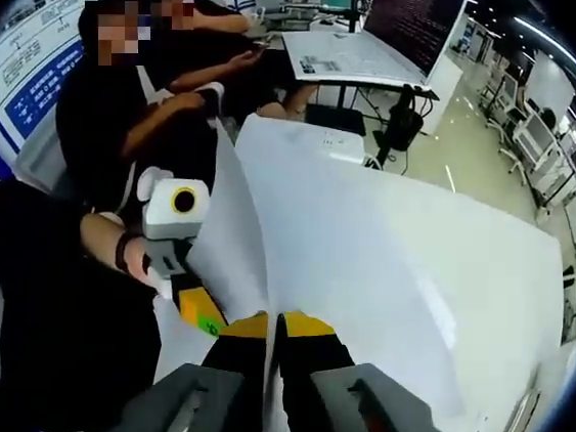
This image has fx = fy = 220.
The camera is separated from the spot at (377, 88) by 29.8cm.
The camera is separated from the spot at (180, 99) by 60.0cm.
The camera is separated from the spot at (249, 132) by 39.9cm.
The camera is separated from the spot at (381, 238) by 30.1cm.
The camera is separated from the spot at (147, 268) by 16.8cm.
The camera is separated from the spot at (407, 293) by 26.1cm.
